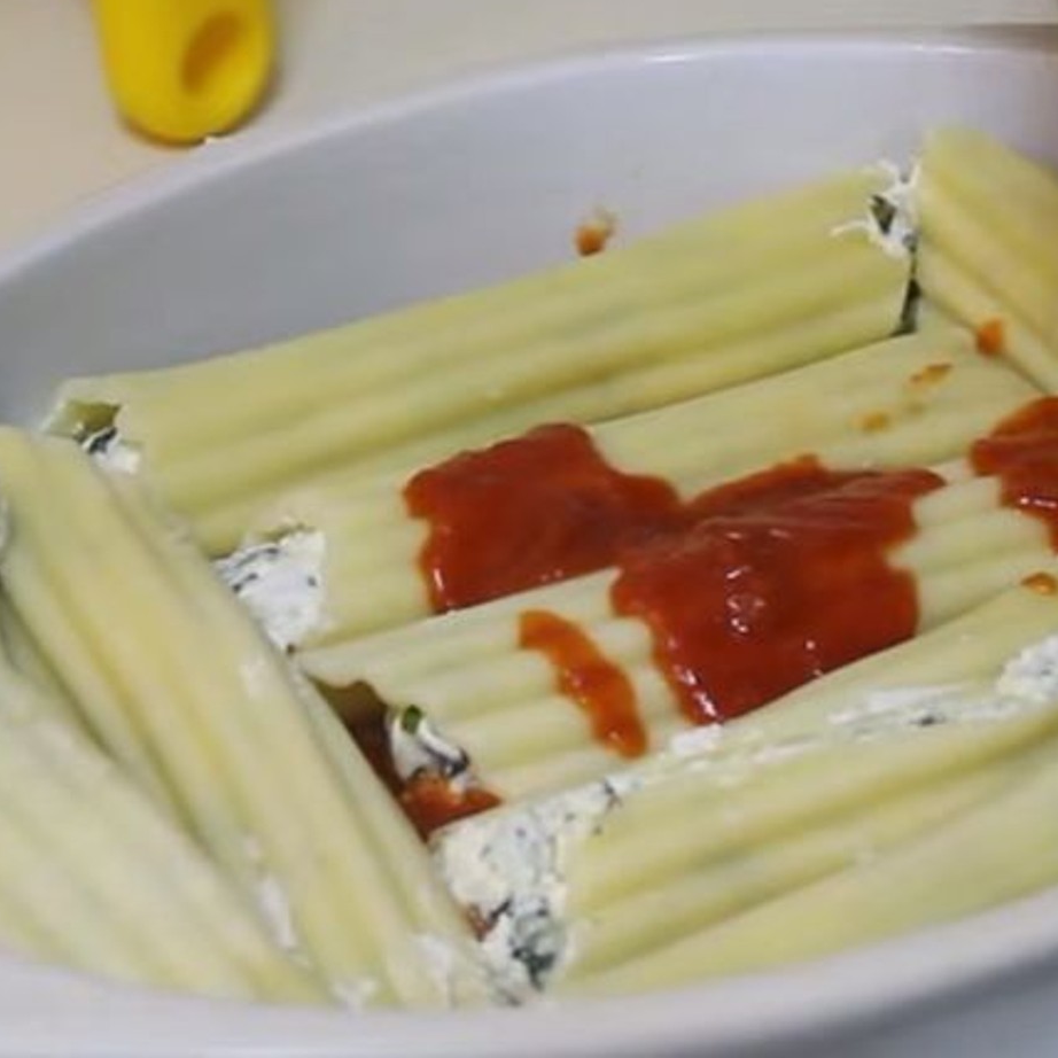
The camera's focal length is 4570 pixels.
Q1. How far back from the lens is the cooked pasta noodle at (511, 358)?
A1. 66.4 centimetres.

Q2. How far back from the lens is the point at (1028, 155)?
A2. 68.9 centimetres.

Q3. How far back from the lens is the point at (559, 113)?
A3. 68.7 centimetres.

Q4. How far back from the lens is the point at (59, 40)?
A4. 78.0 centimetres.

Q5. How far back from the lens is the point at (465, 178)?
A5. 68.5 centimetres.

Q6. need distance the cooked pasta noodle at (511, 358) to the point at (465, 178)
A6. 3.5 centimetres.

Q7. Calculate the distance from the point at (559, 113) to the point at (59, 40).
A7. 12.9 centimetres.

